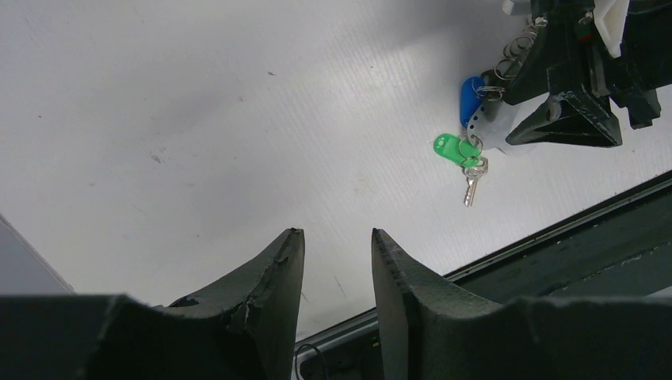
[request] Along the gripper's forward direction, how far do the fingertips have left to the green key at (453, 148)? Give it in centimeters. Round it. Tell me briefly.
[reply] The green key at (453, 148) is 17 cm ahead.
[request] State the lateral offset of the green key at (453, 148) with respect to the gripper tips. Give it in centimeters. Round it. Tell me briefly.
[reply] About 11 cm to the right, I think.
